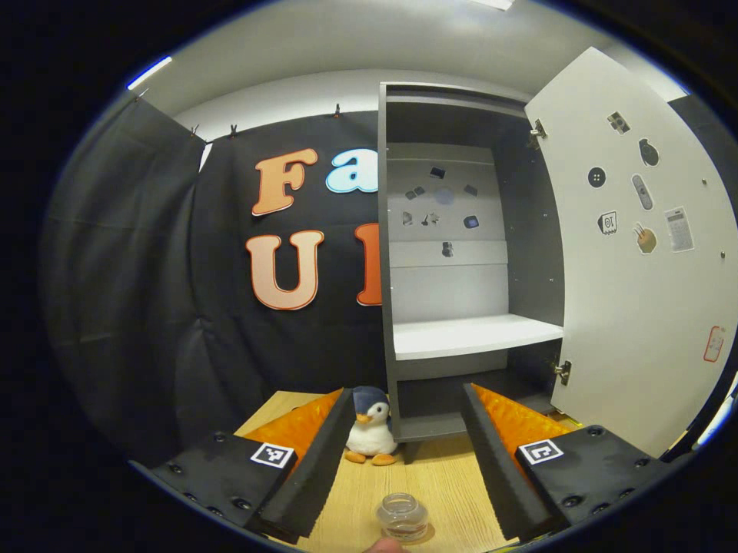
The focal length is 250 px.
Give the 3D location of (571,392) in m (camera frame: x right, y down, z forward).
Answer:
(0.370, 0.253, 0.293)

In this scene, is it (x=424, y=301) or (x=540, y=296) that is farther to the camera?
(x=424, y=301)

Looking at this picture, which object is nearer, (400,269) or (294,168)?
(400,269)

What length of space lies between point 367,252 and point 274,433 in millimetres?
769

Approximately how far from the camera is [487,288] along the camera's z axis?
0.633 metres

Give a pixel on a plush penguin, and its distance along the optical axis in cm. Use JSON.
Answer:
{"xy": [372, 434], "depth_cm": 42.1}

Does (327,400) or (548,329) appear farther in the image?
(548,329)

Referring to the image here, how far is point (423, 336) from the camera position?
1.500 ft

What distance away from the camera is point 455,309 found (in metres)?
0.640

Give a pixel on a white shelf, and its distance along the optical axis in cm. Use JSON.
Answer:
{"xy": [475, 337], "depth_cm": 40.8}

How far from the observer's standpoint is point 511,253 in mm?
602

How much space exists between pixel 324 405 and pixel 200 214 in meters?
1.144

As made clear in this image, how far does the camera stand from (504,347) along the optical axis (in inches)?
14.06

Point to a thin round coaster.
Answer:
[424,531]

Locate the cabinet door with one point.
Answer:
[643,261]

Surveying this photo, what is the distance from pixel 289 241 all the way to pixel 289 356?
480mm

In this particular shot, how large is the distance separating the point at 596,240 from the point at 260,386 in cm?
120.2

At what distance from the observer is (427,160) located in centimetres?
66.3

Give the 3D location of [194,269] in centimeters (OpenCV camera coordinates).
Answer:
(-75.0, -3.9, 85.9)

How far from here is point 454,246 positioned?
0.643 metres

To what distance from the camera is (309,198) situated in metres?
0.876

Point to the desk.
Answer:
(443,483)
